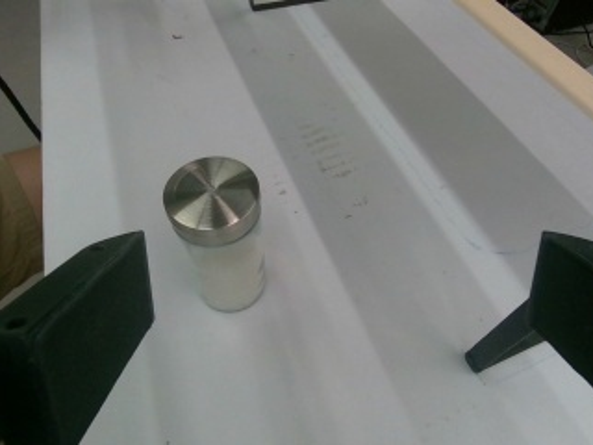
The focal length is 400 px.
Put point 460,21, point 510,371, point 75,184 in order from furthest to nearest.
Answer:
point 460,21 → point 75,184 → point 510,371

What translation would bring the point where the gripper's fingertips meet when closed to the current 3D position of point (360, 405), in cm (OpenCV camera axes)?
(2.4, 9.0, 10.1)

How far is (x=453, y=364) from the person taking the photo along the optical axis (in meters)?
0.227

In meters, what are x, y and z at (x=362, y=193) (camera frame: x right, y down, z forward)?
(0.049, -0.021, 0.298)

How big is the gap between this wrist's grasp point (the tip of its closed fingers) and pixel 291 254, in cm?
15.4

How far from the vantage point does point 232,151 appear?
1.046 feet

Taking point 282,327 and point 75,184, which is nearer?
point 282,327

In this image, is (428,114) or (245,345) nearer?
(245,345)

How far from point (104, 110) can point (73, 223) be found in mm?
117

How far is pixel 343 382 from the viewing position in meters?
0.219

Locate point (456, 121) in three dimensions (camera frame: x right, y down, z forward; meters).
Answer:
(0.141, -0.089, 0.351)

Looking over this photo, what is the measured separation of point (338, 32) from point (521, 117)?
20.4 centimetres

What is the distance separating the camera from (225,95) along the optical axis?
358 mm

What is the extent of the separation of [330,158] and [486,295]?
0.149 meters

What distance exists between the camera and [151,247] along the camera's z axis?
265 millimetres

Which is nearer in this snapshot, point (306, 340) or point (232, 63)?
point (306, 340)

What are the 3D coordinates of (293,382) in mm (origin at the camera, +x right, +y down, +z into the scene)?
(-1, 87, 218)

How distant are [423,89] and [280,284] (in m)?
0.241

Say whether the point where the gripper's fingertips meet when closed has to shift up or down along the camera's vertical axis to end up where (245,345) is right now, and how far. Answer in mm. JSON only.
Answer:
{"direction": "down", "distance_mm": 64}

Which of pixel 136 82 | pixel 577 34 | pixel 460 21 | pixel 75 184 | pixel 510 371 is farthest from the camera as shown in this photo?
pixel 577 34

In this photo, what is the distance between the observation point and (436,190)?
0.303 metres

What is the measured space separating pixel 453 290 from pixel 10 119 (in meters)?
1.468

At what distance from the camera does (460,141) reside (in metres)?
0.336

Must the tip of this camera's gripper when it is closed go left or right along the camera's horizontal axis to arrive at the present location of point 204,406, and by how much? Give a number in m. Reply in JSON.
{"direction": "left", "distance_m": 0.058}

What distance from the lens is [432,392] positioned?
0.715 ft

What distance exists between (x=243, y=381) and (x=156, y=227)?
120mm

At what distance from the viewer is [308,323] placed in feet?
0.783
